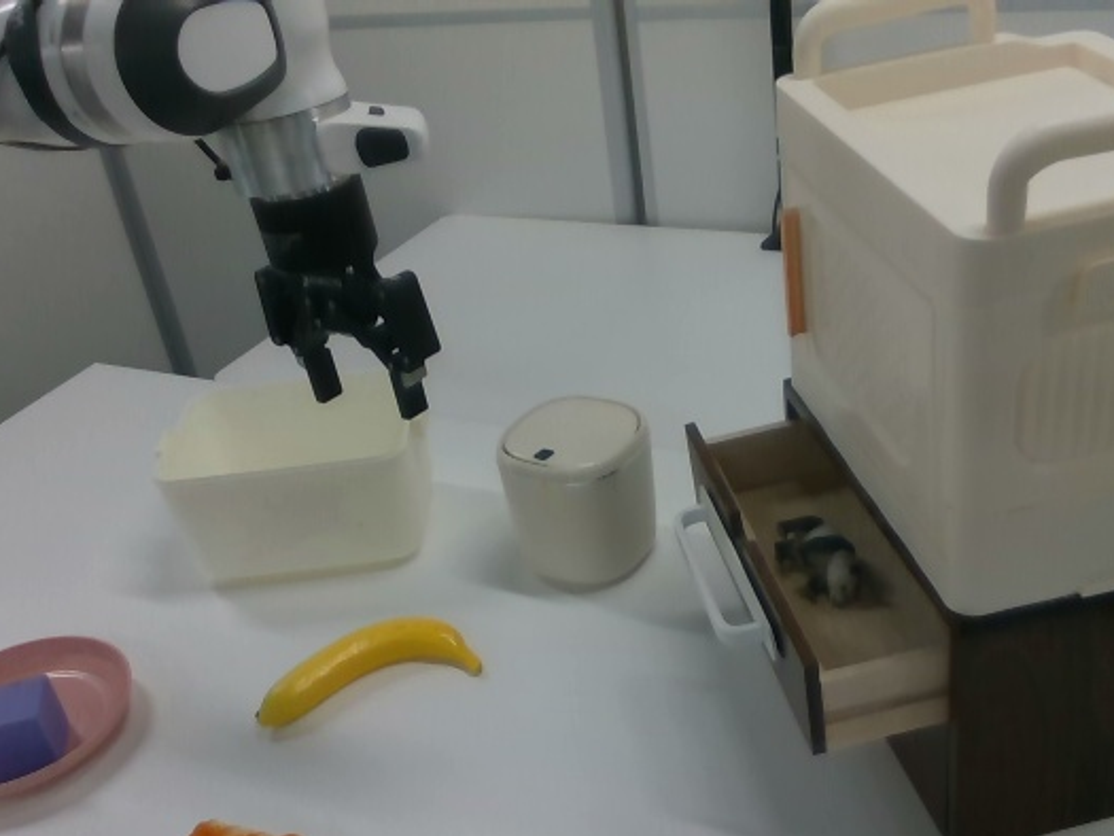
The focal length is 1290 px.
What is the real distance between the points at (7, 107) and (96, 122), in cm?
6.2
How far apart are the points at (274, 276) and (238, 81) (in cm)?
20.5
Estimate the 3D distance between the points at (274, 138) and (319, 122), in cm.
3.0
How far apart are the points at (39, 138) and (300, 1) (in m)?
0.177
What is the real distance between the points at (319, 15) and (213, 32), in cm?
10.1
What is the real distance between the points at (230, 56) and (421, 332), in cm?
21.7
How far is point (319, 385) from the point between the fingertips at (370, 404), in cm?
4.5
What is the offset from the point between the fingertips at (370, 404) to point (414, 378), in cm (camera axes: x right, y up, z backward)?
3.9, 1.4, 4.5
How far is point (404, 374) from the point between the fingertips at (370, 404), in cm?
6.5
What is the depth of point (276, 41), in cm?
75.5
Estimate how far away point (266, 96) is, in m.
0.784
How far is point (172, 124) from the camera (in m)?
0.722
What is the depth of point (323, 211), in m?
0.832
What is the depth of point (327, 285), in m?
0.878
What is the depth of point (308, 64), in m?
0.796
